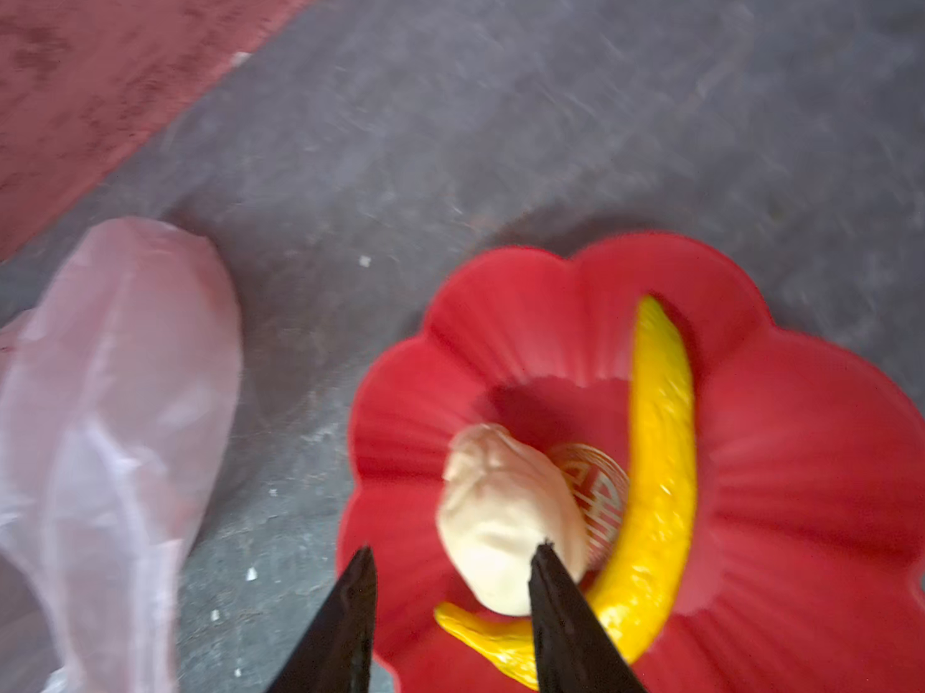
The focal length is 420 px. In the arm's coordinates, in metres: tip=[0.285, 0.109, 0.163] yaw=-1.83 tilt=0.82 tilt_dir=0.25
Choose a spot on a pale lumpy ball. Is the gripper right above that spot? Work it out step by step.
Pale lumpy ball: at (507, 505)
Going straight down, the gripper lands at: (554, 505)
Offset right in the image: about -0.018 m
Offset up in the image: about 0.000 m
Image right, in the arm's axes = (cos(yaw), sin(yaw)) = (cos(-1.83), sin(-1.83)) = (-0.256, -0.967)
Image up, in the arm's axes = (-sin(yaw), cos(yaw)) = (0.967, -0.256)
Move = offset right * image right + offset up * image up = -0.018 * (-0.256, -0.967) + 0.000 * (0.967, -0.256) = (0.005, 0.017) m
Target = tip + move = (0.285, 0.109) + (0.005, 0.017) = (0.290, 0.126) m
Length of the move = sqrt(0.005^2 + 0.017^2) = 0.018 m
Lined up (within 0.02 m)? 0.018 < 0.02, so yes
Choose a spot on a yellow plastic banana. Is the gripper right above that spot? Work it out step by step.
Yellow plastic banana: at (631, 596)
Going straight down, the gripper lands at: (554, 505)
Offset right in the image: about 0.026 m
Offset up in the image: about -0.036 m
Image right, in the arm's axes = (cos(yaw), sin(yaw)) = (cos(-1.83), sin(-1.83)) = (-0.256, -0.967)
Image up, in the arm's axes = (-sin(yaw), cos(yaw)) = (0.967, -0.256)
Move = offset right * image right + offset up * image up = 0.026 * (-0.256, -0.967) + (-0.036) * (0.967, -0.256) = (-0.041, -0.016) m
Target = tip + move = (0.285, 0.109) + (-0.041, -0.016) = (0.244, 0.093) m
Length of the move = sqrt((-0.041)^2 + (-0.016)^2) = 0.044 m
Lined up (within 0.02 m)? 0.044 >= 0.02, so no
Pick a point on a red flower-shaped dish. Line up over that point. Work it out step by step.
Red flower-shaped dish: at (805, 627)
Going straight down, the gripper lands at: (554, 505)
Offset right in the image: about 0.088 m
Offset up in the image: about -0.040 m
Image right, in the arm's axes = (cos(yaw), sin(yaw)) = (cos(-1.83), sin(-1.83)) = (-0.256, -0.967)
Image up, in the arm's axes = (-sin(yaw), cos(yaw)) = (0.967, -0.256)
Move = offset right * image right + offset up * image up = 0.088 * (-0.256, -0.967) + (-0.040) * (0.967, -0.256) = (-0.061, -0.075) m
Target = tip + move = (0.285, 0.109) + (-0.061, -0.075) = (0.224, 0.034) m
Length of the move = sqrt((-0.061)^2 + (-0.075)^2) = 0.097 m
Already lined up (within 0.02 m)? 0.097 >= 0.02, so no
